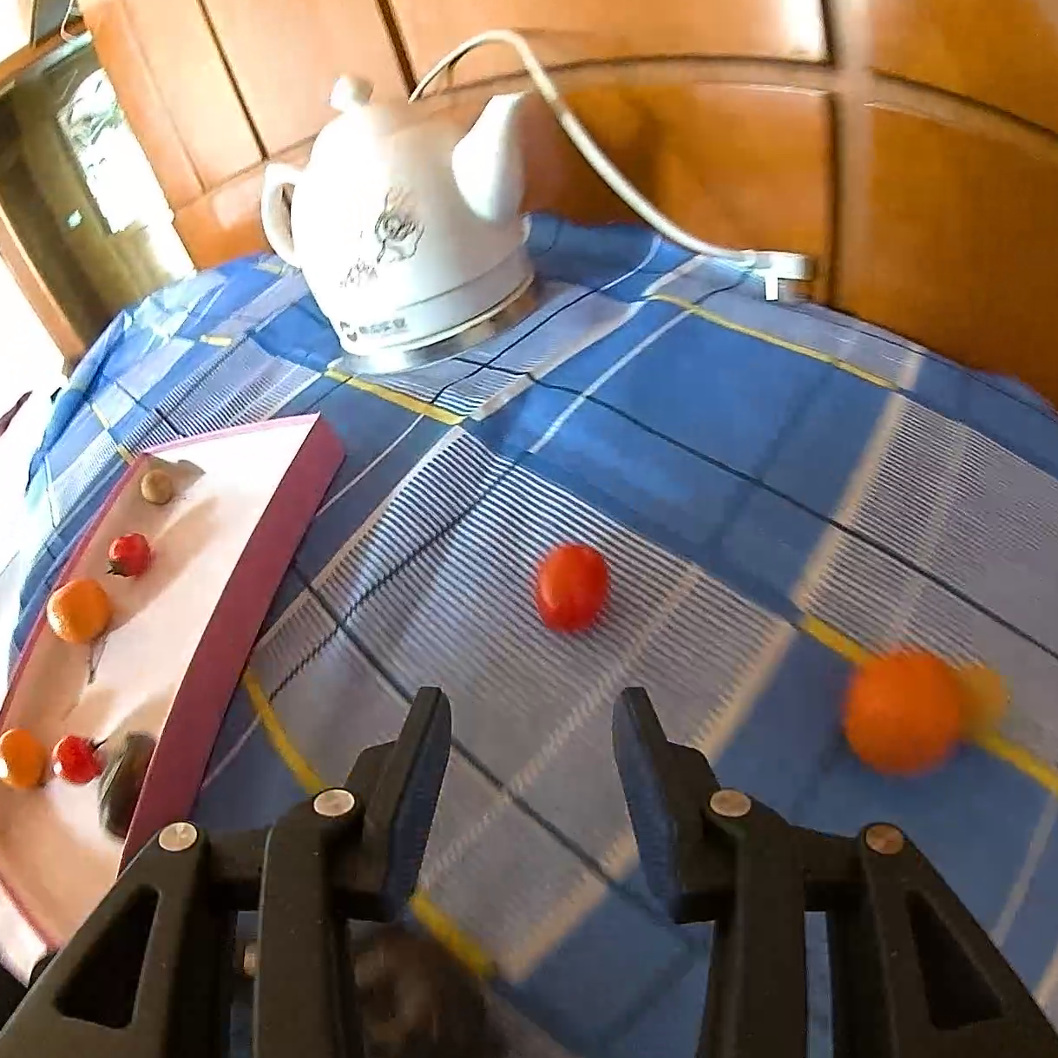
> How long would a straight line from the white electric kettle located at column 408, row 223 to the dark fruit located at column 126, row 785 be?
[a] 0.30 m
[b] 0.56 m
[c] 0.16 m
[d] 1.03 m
[a] 0.30 m
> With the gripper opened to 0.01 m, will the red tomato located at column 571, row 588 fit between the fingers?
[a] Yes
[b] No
[b] No
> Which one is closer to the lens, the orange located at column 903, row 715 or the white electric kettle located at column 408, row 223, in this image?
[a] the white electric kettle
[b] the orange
[b] the orange
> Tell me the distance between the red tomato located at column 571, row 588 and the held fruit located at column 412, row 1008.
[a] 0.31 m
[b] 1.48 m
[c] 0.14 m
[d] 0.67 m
[c] 0.14 m
